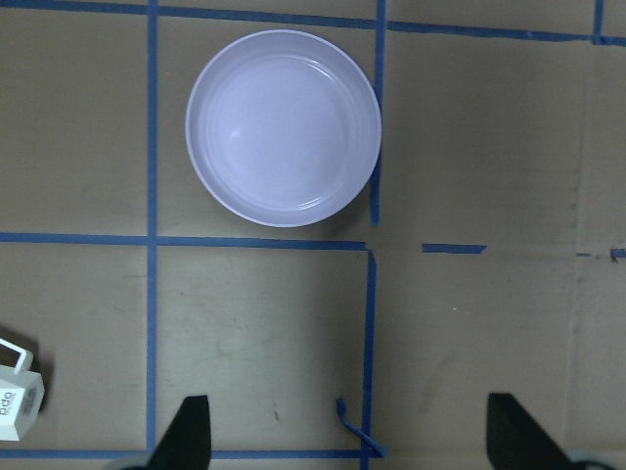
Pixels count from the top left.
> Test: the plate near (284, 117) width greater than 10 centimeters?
yes
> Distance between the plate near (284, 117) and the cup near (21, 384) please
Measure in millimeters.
378
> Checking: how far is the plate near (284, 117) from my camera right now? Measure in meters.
0.489
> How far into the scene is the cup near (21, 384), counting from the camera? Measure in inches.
17.5
